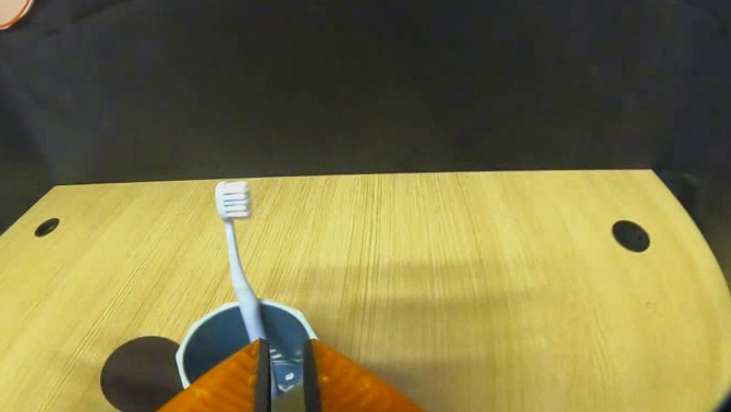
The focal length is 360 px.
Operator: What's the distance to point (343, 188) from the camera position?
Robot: 0.406 m
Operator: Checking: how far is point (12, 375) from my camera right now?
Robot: 0.177 m
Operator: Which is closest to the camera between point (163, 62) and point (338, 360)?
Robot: point (338, 360)
